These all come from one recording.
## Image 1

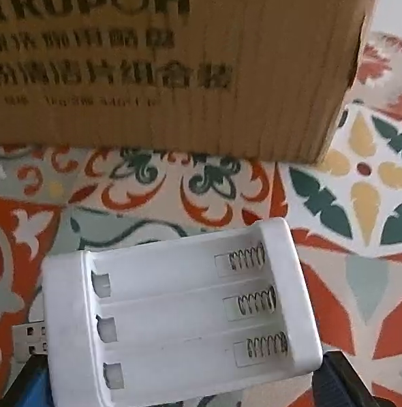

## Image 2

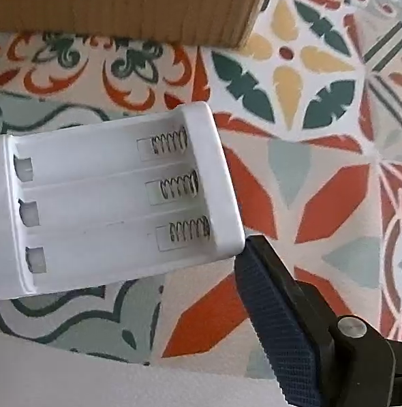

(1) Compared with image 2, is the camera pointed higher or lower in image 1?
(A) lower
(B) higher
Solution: B
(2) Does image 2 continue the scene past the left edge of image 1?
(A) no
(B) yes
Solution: A
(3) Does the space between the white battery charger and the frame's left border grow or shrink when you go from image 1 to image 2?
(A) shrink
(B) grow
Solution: A
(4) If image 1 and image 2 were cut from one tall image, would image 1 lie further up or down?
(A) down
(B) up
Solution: B
